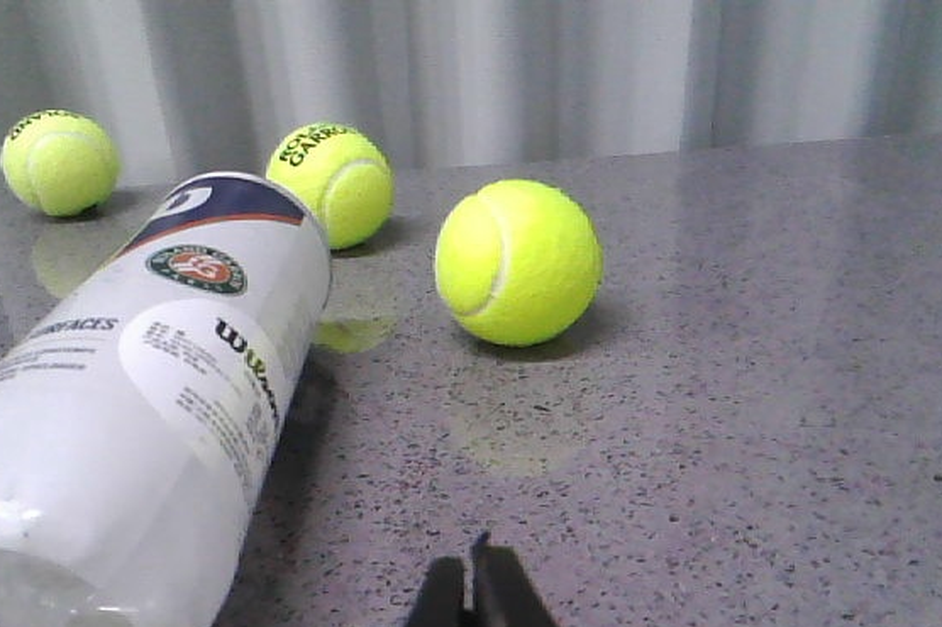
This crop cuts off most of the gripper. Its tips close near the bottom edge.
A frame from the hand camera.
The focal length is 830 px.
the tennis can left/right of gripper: left
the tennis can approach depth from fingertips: 6.6cm
